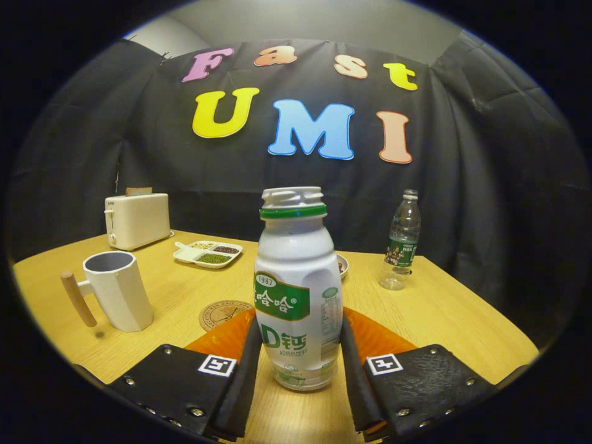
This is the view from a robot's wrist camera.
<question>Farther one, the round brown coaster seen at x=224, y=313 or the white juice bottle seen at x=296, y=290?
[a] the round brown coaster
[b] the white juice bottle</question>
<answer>a</answer>
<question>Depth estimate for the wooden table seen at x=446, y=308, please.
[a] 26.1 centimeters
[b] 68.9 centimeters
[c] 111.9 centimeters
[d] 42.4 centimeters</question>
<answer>a</answer>
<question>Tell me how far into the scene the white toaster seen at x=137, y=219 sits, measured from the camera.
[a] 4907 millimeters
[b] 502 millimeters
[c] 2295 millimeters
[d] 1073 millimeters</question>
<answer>b</answer>
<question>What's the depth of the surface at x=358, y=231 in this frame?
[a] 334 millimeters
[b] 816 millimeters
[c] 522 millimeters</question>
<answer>b</answer>
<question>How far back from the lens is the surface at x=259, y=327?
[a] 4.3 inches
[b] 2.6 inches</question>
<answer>a</answer>
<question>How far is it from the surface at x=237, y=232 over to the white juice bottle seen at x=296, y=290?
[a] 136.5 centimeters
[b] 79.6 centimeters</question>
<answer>b</answer>
